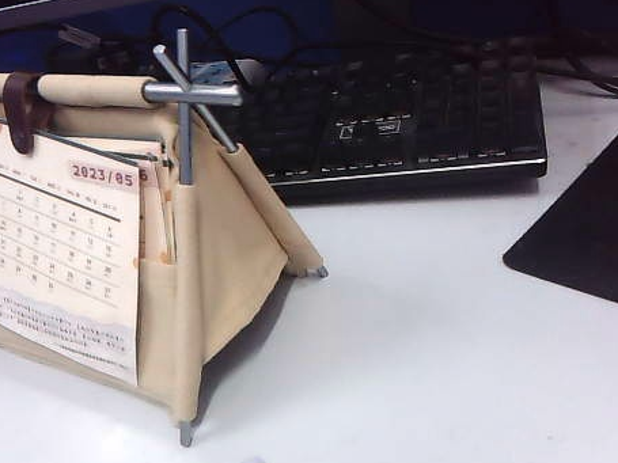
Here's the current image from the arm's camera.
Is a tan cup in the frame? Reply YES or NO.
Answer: NO
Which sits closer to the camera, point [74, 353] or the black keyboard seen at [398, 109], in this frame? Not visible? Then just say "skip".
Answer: point [74, 353]
